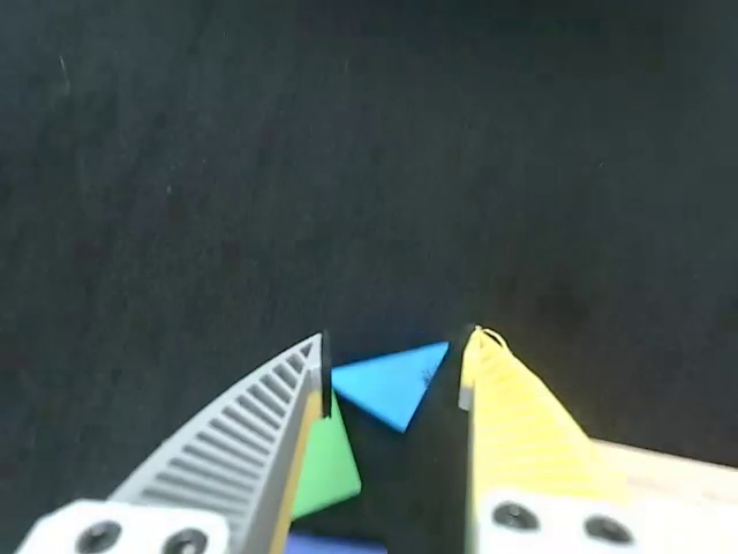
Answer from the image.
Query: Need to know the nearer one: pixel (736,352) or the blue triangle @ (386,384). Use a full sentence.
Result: Comparing how far pixel (736,352) and the blue triangle @ (386,384) are from the camera, the nearer is the blue triangle @ (386,384).
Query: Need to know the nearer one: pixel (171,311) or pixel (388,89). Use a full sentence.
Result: Comparing how far pixel (171,311) and pixel (388,89) are from the camera, the nearer is pixel (171,311).
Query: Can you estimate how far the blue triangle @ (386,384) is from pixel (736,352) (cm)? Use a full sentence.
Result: A string stretched from pixel (736,352) to the blue triangle @ (386,384) would measure 15.0 centimetres.
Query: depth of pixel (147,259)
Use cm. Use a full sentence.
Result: From where the picture was taken, pixel (147,259) is about 18.0 centimetres away.
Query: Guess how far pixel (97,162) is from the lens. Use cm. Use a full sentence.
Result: The estimated depth of pixel (97,162) from the camera is 18.5 centimetres.
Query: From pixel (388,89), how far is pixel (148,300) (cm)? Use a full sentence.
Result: As the crow flies, pixel (388,89) to pixel (148,300) is 12.4 centimetres.
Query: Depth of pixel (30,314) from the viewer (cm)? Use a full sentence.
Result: From the lens, pixel (30,314) is about 16.9 centimetres away.
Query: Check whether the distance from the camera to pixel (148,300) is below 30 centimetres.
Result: Yes.
